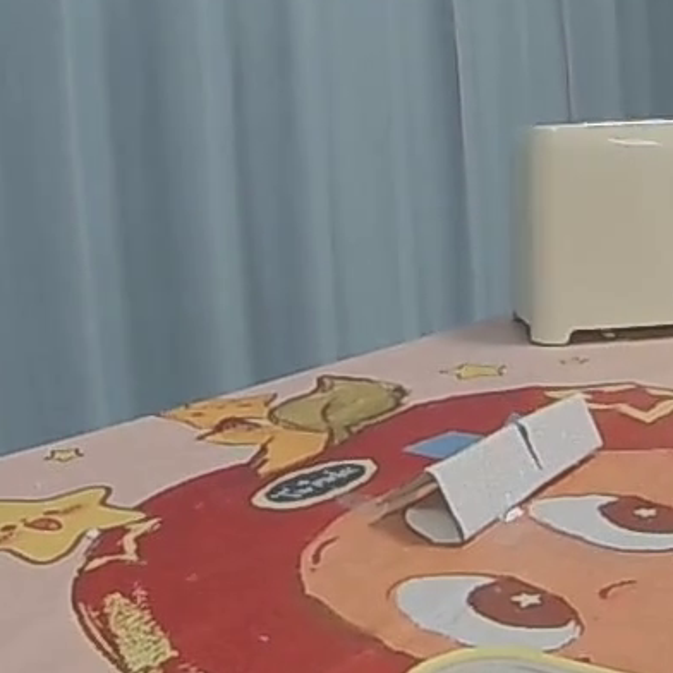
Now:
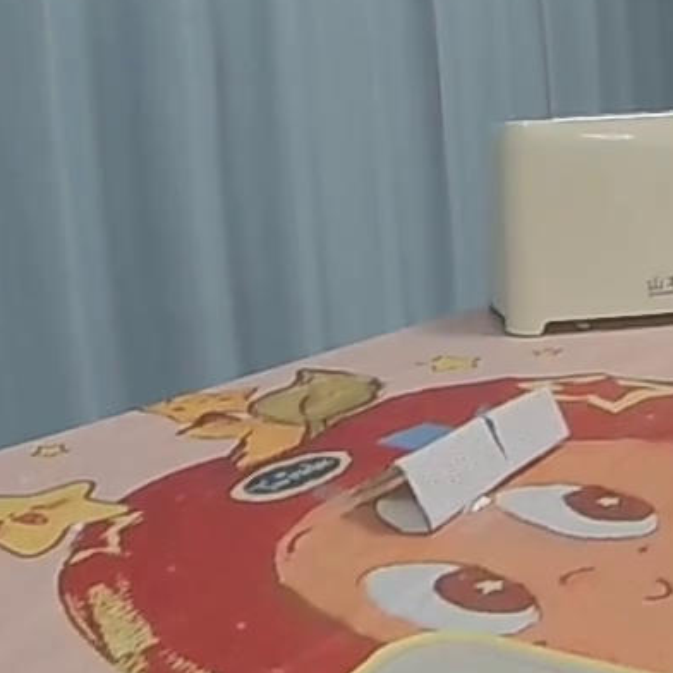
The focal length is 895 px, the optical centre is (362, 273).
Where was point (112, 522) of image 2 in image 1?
[128, 529]
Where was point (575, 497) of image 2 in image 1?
[612, 507]
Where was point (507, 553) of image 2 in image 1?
[543, 565]
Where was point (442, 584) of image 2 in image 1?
[476, 597]
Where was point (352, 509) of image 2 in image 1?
[380, 518]
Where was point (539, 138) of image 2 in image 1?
[566, 143]
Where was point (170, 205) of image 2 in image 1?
[187, 210]
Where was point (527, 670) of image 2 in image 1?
out of view
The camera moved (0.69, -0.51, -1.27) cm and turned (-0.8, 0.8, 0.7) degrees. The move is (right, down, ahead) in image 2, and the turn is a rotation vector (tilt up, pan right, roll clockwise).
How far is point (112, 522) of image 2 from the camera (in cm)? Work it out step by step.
In image 1: (128, 529)
Lens distortion: too large to triangulate
Depth by eye ~ 35.1 cm
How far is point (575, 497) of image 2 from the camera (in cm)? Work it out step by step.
In image 1: (612, 507)
Lens distortion: too large to triangulate
Depth by eye ~ 34.5 cm
